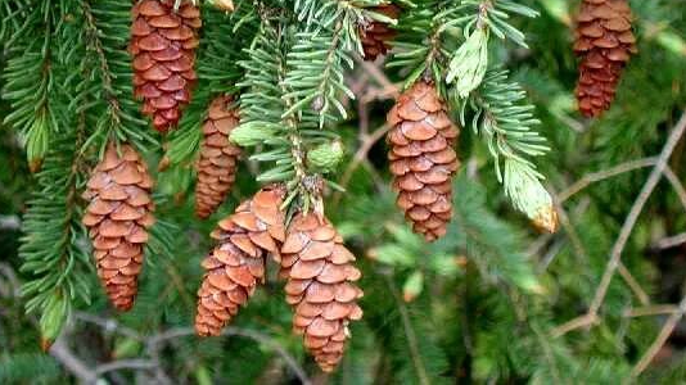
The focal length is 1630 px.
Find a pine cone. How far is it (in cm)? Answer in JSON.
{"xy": [120, 221], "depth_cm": 45.0}
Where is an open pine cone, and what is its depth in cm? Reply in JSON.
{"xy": [603, 41], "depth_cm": 47.4}
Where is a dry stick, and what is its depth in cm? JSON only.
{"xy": [632, 221], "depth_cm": 75.3}
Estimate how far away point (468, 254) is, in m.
0.701
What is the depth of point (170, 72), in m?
0.442
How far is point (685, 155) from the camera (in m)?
0.799
